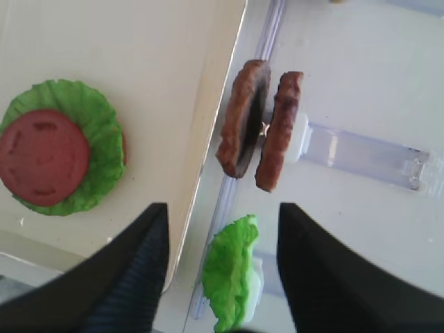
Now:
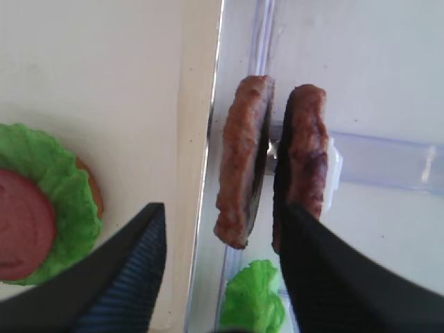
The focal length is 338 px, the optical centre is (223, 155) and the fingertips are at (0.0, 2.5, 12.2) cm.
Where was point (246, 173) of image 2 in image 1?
[244, 108]
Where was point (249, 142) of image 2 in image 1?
[249, 89]
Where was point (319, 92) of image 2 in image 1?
[299, 72]
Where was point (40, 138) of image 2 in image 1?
[93, 94]
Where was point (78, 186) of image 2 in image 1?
[113, 135]
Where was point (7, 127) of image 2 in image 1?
[71, 83]
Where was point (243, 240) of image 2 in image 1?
[236, 166]
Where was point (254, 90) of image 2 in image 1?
[256, 63]
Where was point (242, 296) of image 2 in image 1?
[224, 249]
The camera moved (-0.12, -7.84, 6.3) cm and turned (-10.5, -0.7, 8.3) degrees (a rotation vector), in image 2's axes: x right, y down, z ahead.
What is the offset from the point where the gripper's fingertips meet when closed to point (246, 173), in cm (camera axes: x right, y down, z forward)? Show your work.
Match in image 1: (244, 108)
Lens distortion: small
Corrected for the turn = (244, 108) rotated by (10.5, 0.7, -8.3) degrees = (237, 40)
Disparity in y = 40 - 173 = -133 px
Pixels from centre = 40 - 155 = -115 px
Depth = (focal length * move down - pixels from centre * move ahead) / disparity = (338 * (-7.84) - (-115) * 6.3) / (-133) = (-2649.92 - (-724.5)) / (-133) = -1925.42 / (-133) = 14.5 cm
Right of the camera = (x - centre x) * depth / focal length = (246 - 223) * 14.5 / 338 = 1.0 cm
Down from the camera = (y - centre y) * depth / focal length = (173 - 155) * 14.5 / 338 = 0.8 cm
Offset = (right, down, depth) - fingertips = (1.0, 0.8, 14.5) - (0.0, 2.5, 12.2) = (1.0, -1.7, 2.3) cm
Between the fingers? no
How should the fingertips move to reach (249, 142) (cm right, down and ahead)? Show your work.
Match in image 1: (249, 89)
Lens distortion: small
Corrected for the turn = (249, 89) rotated by (10.5, 0.7, -8.3) degrees = (240, 18)
Disparity in y = 18 - 142 = -124 px
Pixels from centre = 18 - 155 = -137 px
Depth = (focal length * move down - pixels from centre * move ahead) / disparity = (338 * (-7.84) - (-137) * 6.3) / (-124) = (-2649.92 - (-863.1)) / (-124) = -1786.82 / (-124) = 14.4 cm
Right of the camera = (x - centre x) * depth / focal length = (249 - 223) * 14.4 / 338 = 1.1 cm
Down from the camera = (y - centre y) * depth / focal length = (142 - 155) * 14.4 / 338 = -0.6 cm
Offset = (right, down, depth) - fingertips = (1.1, -0.6, 14.4) - (0.0, 2.5, 12.2) = (1.1, -3.1, 2.2) cm
Between the fingers? no
